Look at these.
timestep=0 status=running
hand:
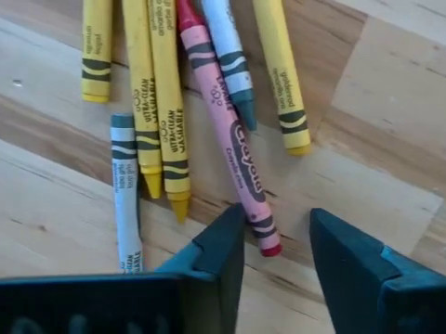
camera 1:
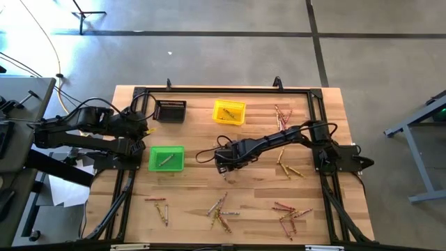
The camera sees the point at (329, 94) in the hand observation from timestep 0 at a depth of 9.4 cm.
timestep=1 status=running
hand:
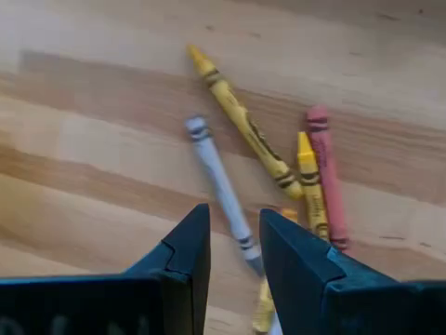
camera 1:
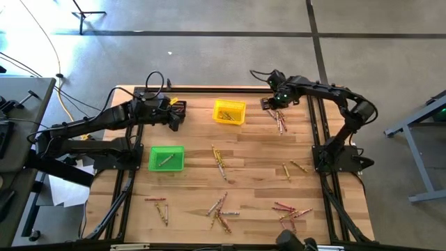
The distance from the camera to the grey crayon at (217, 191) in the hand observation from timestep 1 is 16.1 cm.
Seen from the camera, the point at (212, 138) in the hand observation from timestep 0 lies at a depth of 10.5 cm.
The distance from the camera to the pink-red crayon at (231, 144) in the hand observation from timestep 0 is 10.0 cm.
